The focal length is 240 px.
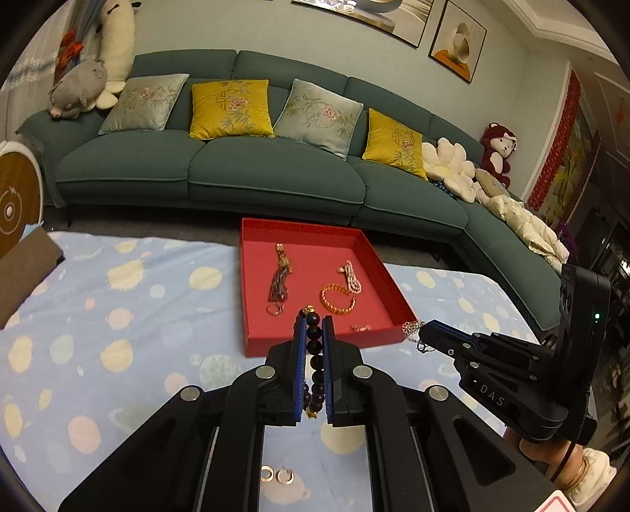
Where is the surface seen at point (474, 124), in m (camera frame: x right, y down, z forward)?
(1.409, -1.253, 1.571)

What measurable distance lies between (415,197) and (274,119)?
0.826m

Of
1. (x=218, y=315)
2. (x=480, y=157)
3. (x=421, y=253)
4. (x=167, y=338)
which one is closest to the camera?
(x=167, y=338)

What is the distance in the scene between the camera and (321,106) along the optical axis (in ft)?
3.559

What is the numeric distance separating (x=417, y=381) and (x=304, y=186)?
2.519ft

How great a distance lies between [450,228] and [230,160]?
1.101 meters

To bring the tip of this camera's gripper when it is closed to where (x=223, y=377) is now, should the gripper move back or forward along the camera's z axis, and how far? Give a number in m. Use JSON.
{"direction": "forward", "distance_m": 0.112}

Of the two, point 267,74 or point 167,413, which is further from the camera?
point 267,74

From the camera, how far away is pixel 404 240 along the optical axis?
1.514 m

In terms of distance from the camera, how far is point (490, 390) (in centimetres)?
10.3

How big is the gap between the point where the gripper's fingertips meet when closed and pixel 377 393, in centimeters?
6.9

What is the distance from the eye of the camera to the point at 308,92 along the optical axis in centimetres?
108.0

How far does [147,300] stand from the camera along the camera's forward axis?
0.909 feet

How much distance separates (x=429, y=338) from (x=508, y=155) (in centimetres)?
245.0

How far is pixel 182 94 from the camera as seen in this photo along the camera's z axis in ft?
3.013

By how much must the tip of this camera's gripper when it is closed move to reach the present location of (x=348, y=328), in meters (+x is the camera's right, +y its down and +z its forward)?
(0.047, 0.060, 0.221)

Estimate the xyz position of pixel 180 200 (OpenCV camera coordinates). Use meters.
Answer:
(-0.531, -0.250, 0.824)

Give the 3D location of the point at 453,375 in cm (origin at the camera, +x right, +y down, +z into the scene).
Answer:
(22.4, 18.0, 32.4)

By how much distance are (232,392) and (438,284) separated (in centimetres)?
54.5

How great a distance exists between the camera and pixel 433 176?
1295 millimetres

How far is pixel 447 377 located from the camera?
1.042ft

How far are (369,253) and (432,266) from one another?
1107 millimetres

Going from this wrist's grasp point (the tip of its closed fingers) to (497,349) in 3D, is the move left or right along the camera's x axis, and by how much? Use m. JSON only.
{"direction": "right", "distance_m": 0.158}

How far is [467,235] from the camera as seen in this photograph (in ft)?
3.817

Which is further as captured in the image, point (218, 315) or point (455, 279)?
point (455, 279)

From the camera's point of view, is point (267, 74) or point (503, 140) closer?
point (267, 74)

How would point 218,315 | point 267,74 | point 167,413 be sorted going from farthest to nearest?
point 267,74 → point 218,315 → point 167,413
